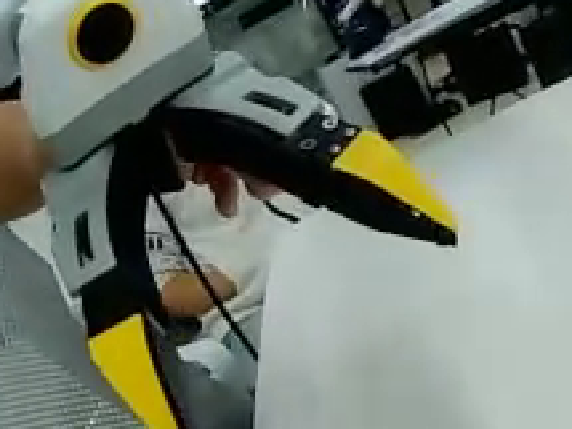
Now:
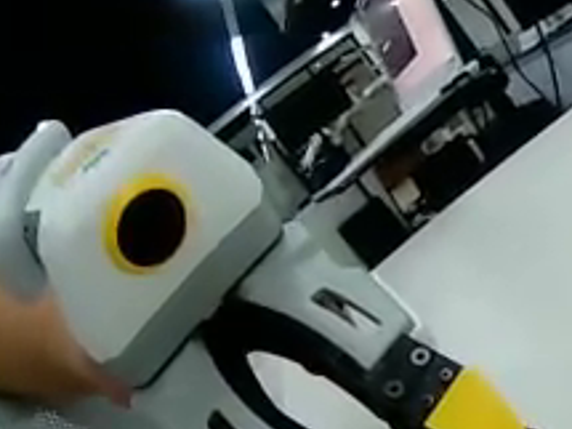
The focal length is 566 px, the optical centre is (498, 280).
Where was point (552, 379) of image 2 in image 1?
out of view
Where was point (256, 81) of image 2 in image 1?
out of view
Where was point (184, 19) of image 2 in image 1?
out of view
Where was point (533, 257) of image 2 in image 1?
out of view
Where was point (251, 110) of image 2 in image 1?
out of view
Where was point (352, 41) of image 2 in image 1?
out of view
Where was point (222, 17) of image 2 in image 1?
out of view
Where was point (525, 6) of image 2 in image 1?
out of view
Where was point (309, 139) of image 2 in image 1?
out of view
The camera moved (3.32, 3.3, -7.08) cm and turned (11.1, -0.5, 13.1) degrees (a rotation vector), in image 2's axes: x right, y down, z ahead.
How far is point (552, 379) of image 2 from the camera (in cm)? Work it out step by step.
Match in image 1: out of view, so can't triangulate
Depth ≈ 23.8 cm
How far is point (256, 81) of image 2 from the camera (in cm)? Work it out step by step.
Match in image 1: out of view, so can't triangulate
Depth ≈ 443.3 cm
